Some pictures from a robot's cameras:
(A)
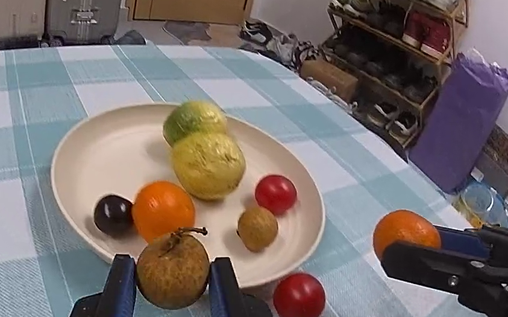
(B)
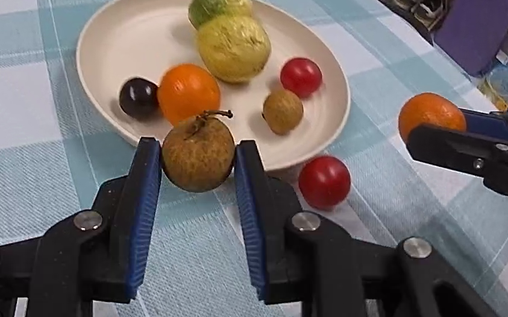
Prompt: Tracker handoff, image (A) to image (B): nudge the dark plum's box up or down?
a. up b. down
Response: a.

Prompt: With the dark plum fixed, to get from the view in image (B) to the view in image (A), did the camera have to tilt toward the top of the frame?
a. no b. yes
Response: b.

